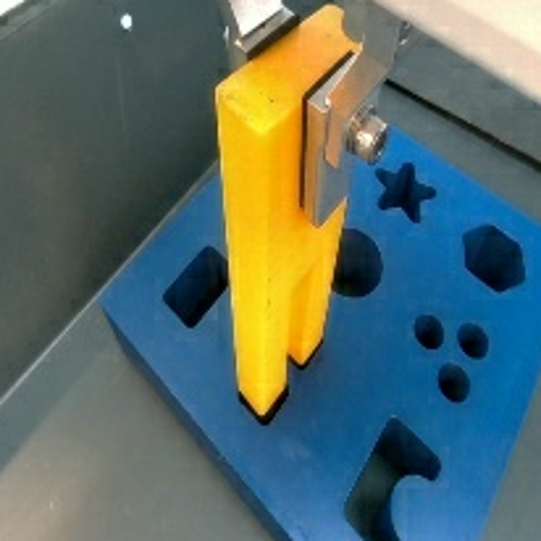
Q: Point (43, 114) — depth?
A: Around 25.8 centimeters
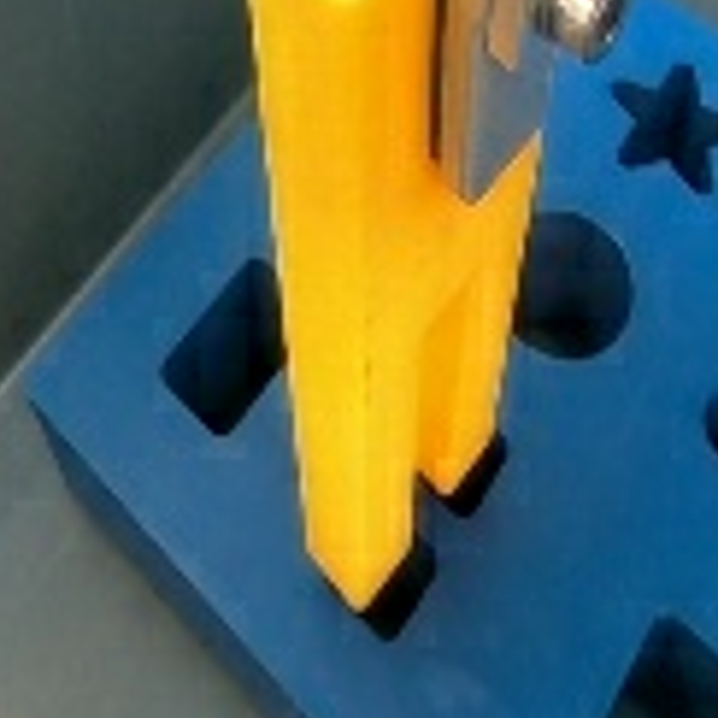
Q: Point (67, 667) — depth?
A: Around 28.6 centimeters
